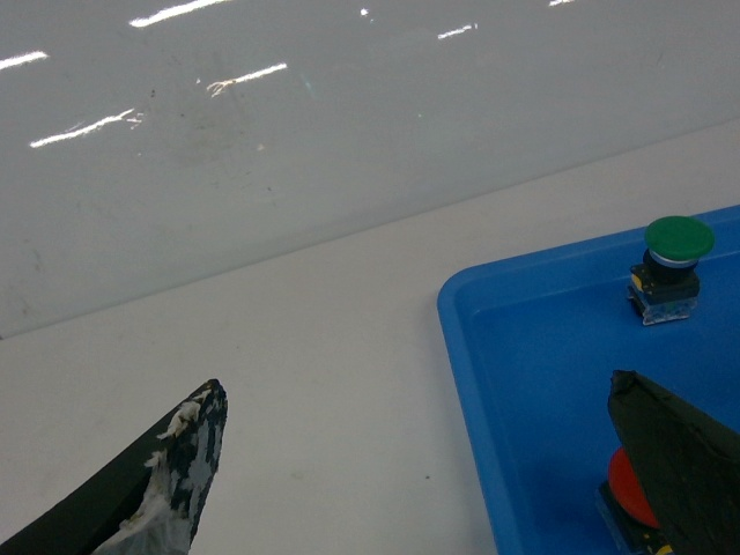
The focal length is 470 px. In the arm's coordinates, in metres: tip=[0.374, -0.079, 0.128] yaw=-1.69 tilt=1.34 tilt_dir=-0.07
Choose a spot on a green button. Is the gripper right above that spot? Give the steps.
Green button: pixel (676, 237)
Where the gripper would land: below the picture
Offset right in the picture ≈ 0.153 m
Offset up in the picture ≈ 0.174 m
Picture right, in the arm's axes = (cos(yaw), sin(yaw)) = (cos(-1.69), sin(-1.69)) = (-0.119, -0.993)
Picture up, in the arm's axes = (-sin(yaw), cos(yaw)) = (0.993, -0.119)
Move = offset right × picture right + offset up × picture up = 0.153 × (-0.119, -0.993) + 0.174 × (0.993, -0.119) = (0.155, -0.173) m
Target = tip + move = (0.374, -0.079) + (0.155, -0.173) = (0.529, -0.252) m
Distance to move = √(0.155² + (-0.173)²) = 0.232 m
Lined up (within 0.02 m)? 0.232 ≥ 0.02, so no
